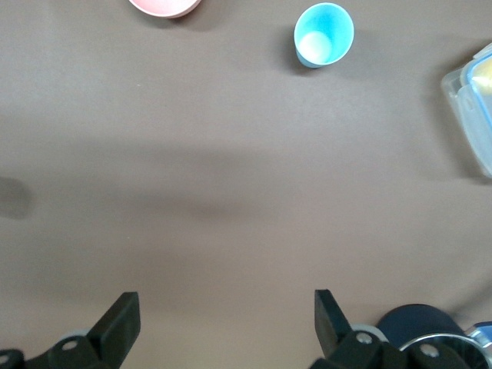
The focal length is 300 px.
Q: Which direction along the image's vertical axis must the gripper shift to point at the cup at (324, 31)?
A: up
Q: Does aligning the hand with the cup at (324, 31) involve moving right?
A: yes
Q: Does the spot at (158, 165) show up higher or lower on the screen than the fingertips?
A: higher
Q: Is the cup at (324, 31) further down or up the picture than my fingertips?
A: up
